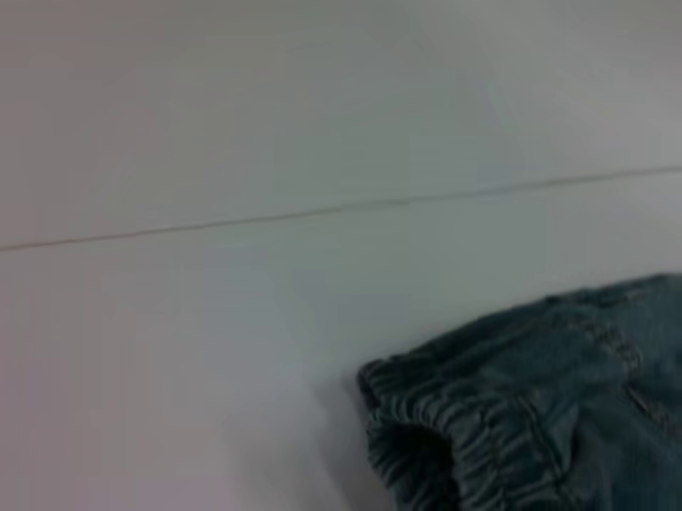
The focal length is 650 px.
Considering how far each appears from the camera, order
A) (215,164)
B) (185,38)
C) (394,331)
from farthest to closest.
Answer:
(185,38) → (215,164) → (394,331)

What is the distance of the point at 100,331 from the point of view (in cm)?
30.4

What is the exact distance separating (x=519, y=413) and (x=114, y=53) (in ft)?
1.286

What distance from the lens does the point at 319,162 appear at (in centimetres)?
42.9

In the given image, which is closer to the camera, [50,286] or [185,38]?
[50,286]

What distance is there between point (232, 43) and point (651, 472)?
0.428 meters

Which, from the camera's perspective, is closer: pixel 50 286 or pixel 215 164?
pixel 50 286

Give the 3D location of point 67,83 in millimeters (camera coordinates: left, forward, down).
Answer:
(183, 452, -121)

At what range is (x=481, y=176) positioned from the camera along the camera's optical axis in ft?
1.465

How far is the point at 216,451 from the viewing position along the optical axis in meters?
0.269

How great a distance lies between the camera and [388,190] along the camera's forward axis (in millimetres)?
418

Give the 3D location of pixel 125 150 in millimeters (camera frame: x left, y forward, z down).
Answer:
(130, 407, -67)

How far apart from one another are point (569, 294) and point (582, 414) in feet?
0.305

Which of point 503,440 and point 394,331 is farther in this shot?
point 394,331

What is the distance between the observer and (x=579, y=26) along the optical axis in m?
0.680

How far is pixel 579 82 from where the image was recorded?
58.4 centimetres

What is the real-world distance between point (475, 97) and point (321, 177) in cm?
18.6

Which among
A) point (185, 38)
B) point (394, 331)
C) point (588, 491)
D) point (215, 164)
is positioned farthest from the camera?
point (185, 38)

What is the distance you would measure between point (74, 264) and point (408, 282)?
0.175 m

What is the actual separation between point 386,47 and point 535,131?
0.156 m

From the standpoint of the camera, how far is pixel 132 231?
35.6 cm

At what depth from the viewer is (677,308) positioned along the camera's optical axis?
34.6 centimetres

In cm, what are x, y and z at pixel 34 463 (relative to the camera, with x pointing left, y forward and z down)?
(11.5, 25.3, 7.9)
